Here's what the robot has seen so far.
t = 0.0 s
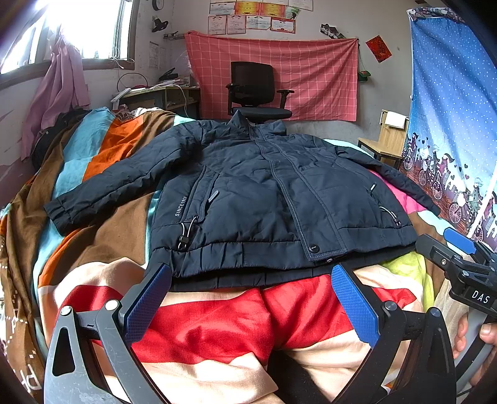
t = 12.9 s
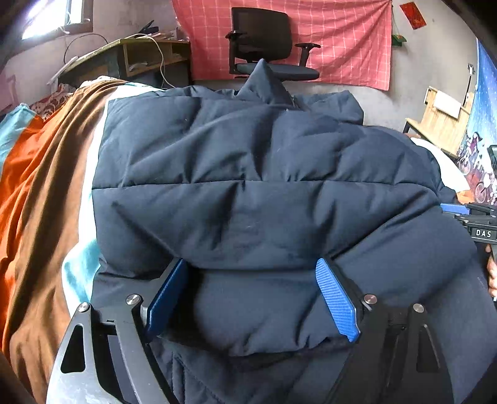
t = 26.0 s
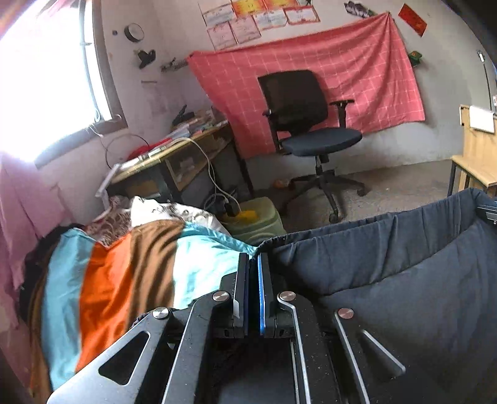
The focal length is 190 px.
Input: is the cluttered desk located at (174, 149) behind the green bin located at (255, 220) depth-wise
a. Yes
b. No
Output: b.
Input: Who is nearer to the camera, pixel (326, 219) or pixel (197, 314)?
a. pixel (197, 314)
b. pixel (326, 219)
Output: a.
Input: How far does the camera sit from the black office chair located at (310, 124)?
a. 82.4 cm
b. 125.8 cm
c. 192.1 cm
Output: b.
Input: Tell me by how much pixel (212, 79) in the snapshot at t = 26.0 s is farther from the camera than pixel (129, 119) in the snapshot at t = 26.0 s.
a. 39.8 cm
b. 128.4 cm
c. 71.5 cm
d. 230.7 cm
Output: a.
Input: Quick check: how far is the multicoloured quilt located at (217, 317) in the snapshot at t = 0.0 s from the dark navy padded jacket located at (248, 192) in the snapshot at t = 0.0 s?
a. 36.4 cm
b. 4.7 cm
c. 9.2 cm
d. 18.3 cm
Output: d.
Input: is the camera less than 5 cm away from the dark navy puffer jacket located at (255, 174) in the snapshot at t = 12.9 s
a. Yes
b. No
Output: b.
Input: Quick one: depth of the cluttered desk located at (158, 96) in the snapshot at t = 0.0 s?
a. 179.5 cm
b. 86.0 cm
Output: b.
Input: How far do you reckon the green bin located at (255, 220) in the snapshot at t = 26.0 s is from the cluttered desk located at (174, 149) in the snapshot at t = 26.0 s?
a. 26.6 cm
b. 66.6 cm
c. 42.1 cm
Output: c.
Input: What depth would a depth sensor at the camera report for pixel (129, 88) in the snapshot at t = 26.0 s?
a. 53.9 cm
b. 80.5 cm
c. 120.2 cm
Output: b.
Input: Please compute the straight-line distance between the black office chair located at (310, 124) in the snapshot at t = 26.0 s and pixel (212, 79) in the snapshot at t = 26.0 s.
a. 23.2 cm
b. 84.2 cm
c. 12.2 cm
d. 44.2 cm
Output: b.
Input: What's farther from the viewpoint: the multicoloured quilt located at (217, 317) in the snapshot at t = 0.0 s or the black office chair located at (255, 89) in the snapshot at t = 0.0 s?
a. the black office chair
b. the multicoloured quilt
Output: a.
